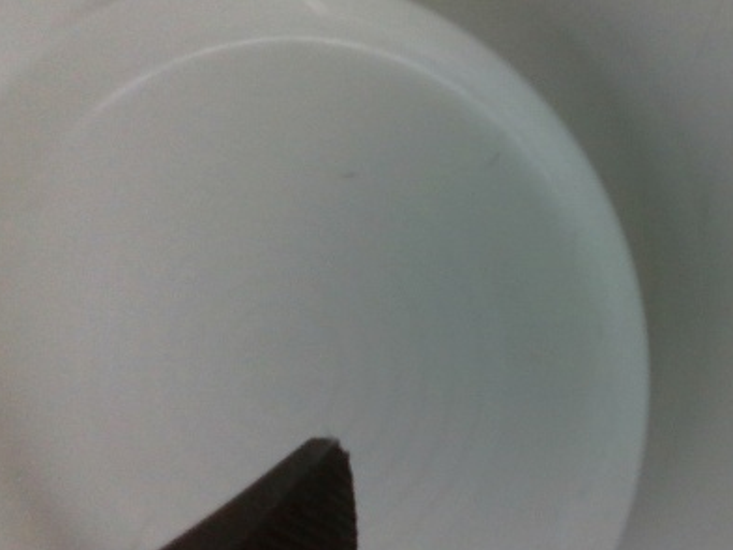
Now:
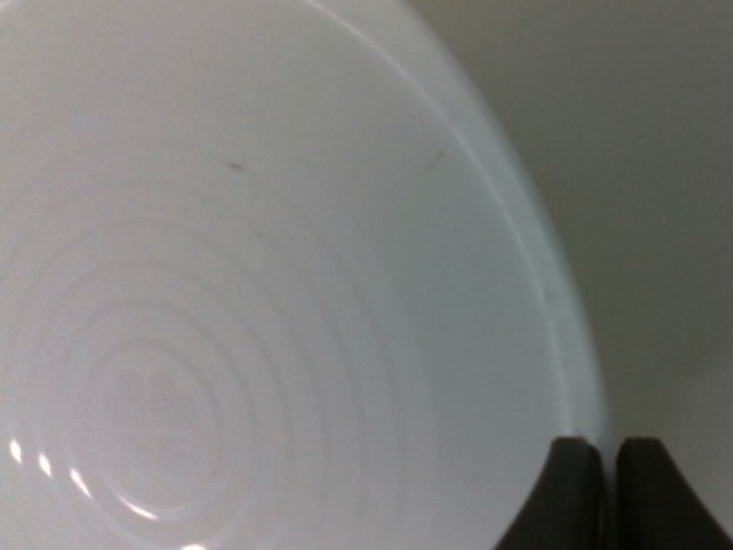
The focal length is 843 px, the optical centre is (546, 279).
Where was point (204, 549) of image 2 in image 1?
out of view
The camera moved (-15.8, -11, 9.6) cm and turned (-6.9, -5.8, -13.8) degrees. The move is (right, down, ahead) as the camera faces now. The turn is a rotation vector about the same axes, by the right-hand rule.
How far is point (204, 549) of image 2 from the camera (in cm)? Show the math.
Match in image 1: out of view, so can't triangulate
Depth by eye ≈ 13.6 cm
